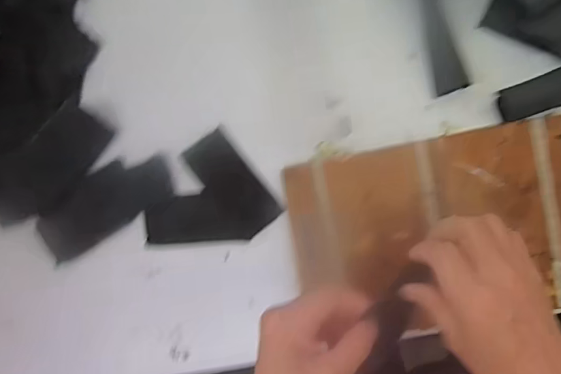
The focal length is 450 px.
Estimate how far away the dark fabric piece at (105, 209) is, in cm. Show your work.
Edge pixels: (43, 241), (166, 162)
True size ≈ 15.5 cm
Size in the image = √((166 - 43)² + (241 - 162)²) = 146 px
Depth = focal length · true size / size in the image = 450 · 15.5 / 146 = 47.8 cm
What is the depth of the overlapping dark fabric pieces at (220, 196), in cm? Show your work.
Edge pixels: (148, 244), (248, 165)
True size ≈ 13.4 cm
Size in the image = √((248 - 148)² + (244 - 165)²) = 127 px
Depth = focal length · true size / size in the image = 450 · 13.4 / 127 = 47.5 cm
